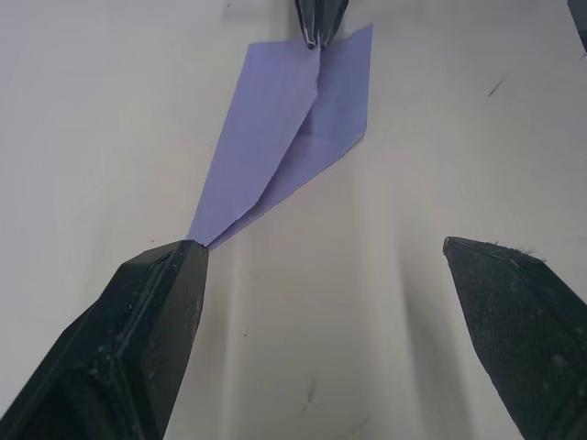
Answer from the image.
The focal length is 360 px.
**Which one is more distant from the lens: the surface at (353,125) or the surface at (378,276)?**
the surface at (353,125)

**Determine whether the surface at (304,252) is positioned farther from the camera than the surface at (359,66). True or false?**
false

**Relative to the camera, is the surface at (557,410) farther off than the surface at (222,246)? True or false?**
false

**What's the distance to the surface at (334,284) from the camera position in m? A rough figure will do.**
0.15 m

**Taking depth into account, what's the distance between the surface at (304,252) and the surface at (557,410) in m? A rough figure will do.**
0.10 m

**What's the distance between the surface at (353,125) and the surface at (378,276) in m? A rough figure will do.**
0.08 m

